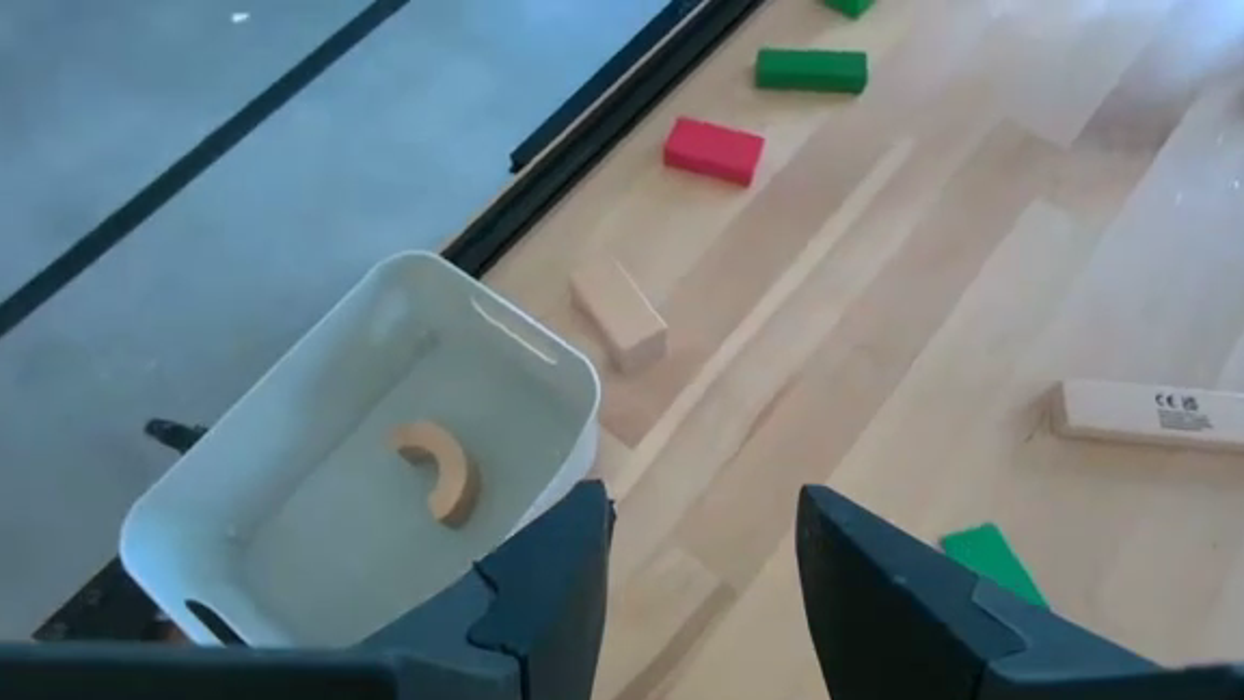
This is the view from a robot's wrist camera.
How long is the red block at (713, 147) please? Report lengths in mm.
around 61 mm

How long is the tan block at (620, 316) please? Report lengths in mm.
around 68 mm

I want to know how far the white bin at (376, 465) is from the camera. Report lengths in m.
around 0.393 m

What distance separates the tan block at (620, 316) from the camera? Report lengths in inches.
around 15.6 in

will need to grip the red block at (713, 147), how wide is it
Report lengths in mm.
around 35 mm

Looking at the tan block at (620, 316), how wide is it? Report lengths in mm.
around 32 mm

